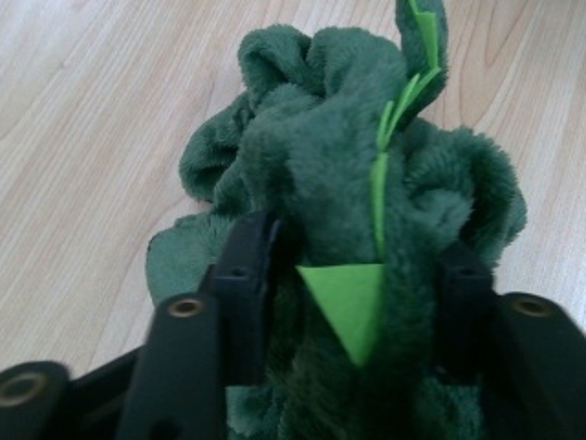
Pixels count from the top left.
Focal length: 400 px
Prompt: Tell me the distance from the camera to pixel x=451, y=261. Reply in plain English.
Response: Measured from the camera, pixel x=451, y=261 is 7.9 cm away.

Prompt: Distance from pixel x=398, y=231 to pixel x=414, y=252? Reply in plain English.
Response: From pixel x=414, y=252 to pixel x=398, y=231 it is 0.5 cm.

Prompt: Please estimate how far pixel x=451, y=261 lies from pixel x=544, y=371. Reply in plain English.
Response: The segment joining pixel x=451, y=261 and pixel x=544, y=371 has a length of 2.8 cm.

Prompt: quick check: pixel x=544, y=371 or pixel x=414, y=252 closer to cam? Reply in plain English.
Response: From the camera's viewpoint, the closer of pixel x=544, y=371 and pixel x=414, y=252 is pixel x=544, y=371.

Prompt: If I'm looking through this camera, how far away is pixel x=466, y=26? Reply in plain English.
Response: From the look of it, pixel x=466, y=26 is 21.2 cm from the camera.

